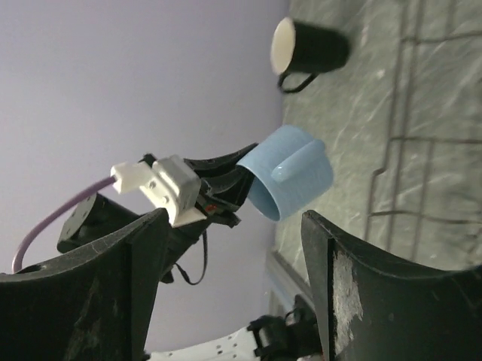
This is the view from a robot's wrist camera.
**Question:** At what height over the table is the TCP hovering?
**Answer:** 28.5 centimetres

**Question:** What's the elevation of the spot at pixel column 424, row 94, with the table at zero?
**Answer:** 0.0 centimetres

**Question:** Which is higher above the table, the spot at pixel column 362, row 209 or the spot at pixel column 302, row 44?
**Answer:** the spot at pixel column 302, row 44

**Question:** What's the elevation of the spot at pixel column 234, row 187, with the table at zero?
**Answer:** 23.3 centimetres

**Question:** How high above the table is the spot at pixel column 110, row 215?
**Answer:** 36.6 centimetres

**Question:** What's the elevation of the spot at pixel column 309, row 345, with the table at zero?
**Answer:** 3.8 centimetres

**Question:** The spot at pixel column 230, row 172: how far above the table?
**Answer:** 23.5 centimetres

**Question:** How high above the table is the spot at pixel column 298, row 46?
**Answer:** 10.4 centimetres

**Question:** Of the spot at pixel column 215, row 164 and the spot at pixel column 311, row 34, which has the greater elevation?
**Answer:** the spot at pixel column 215, row 164

